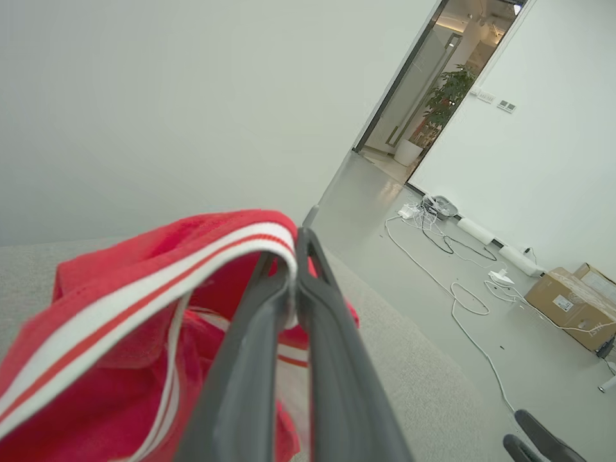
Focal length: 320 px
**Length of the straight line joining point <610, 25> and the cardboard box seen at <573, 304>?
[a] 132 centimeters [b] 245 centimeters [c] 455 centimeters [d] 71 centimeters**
[b] 245 centimeters

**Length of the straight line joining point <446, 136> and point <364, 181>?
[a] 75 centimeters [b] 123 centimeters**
[b] 123 centimeters

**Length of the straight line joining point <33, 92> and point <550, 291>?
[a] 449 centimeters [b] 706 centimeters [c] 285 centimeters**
[c] 285 centimeters

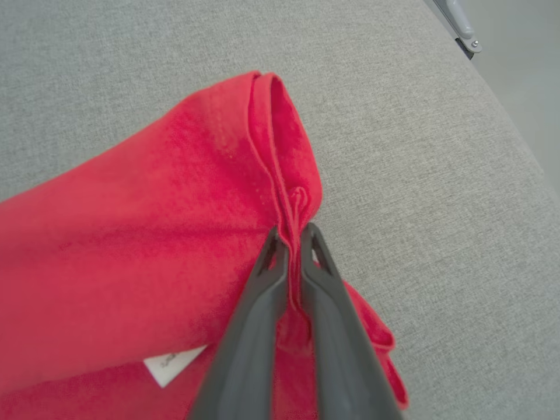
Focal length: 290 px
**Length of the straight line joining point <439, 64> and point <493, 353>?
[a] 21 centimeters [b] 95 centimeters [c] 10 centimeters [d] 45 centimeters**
[a] 21 centimeters

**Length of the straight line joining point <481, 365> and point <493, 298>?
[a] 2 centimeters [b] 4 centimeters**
[b] 4 centimeters

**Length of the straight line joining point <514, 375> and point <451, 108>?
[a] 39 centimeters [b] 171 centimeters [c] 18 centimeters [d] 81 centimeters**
[c] 18 centimeters

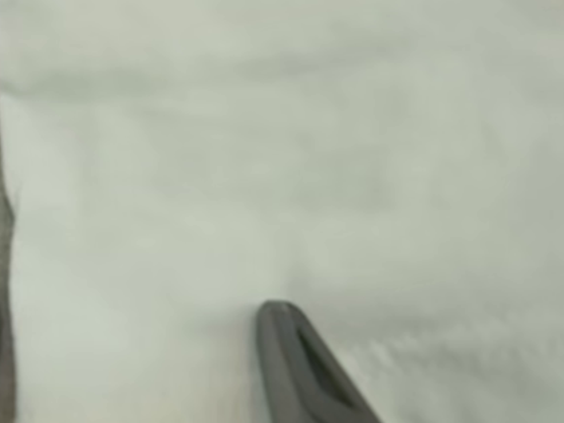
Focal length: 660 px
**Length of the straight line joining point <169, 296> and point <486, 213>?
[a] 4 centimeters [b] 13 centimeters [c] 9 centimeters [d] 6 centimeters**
[d] 6 centimeters

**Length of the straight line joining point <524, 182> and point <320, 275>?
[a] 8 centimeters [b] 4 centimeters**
[b] 4 centimeters

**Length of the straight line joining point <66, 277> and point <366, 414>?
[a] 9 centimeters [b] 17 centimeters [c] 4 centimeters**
[c] 4 centimeters

